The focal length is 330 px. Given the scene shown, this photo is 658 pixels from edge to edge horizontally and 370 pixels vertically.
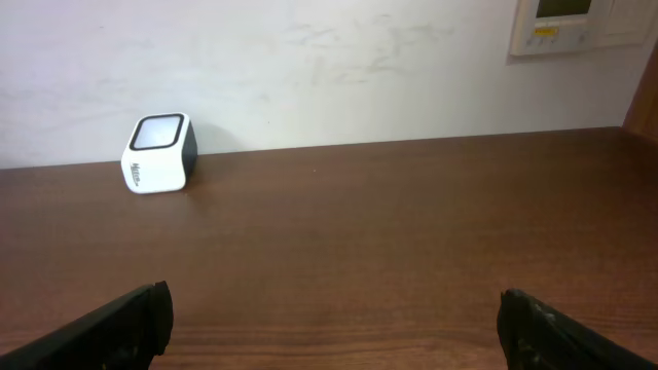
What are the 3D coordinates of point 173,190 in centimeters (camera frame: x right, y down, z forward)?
(-23.7, 1.1, 51.6)

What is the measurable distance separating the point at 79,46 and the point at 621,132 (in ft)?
3.103

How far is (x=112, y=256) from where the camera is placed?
389mm

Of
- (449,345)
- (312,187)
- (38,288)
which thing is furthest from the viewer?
(312,187)

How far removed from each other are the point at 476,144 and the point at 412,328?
0.419 meters

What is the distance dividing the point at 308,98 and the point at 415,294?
0.390 m

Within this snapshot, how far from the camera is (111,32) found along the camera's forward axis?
52.5 centimetres

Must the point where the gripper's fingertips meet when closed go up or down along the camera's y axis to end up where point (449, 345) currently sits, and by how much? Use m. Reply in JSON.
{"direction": "down", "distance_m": 0.094}

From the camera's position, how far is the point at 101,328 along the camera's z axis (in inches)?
2.78

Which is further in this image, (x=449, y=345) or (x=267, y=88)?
(x=267, y=88)

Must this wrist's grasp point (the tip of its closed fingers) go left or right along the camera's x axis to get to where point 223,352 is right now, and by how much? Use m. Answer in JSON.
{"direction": "left", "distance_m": 0.084}

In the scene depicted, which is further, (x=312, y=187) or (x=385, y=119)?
(x=385, y=119)

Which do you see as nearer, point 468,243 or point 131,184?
point 468,243

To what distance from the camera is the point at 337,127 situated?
61.4 cm

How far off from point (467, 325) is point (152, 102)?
1.918ft

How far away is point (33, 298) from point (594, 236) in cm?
60.0

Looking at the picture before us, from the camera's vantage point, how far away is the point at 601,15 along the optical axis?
1.676 feet

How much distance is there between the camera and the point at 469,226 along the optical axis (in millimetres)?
395

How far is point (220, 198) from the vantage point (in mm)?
490

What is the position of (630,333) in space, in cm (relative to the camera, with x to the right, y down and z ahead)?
(24.2, 11.9, 26.3)

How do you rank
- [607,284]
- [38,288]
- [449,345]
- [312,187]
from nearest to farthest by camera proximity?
[449,345]
[607,284]
[38,288]
[312,187]

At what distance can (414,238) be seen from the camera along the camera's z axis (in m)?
0.381

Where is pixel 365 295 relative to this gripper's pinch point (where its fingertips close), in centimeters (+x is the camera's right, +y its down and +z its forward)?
(3.7, 7.0, 21.9)

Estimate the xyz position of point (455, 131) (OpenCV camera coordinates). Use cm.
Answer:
(24.2, -9.8, 61.9)

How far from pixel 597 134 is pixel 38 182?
1.005 m

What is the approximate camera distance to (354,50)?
1.788ft

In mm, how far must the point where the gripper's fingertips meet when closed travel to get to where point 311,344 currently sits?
203
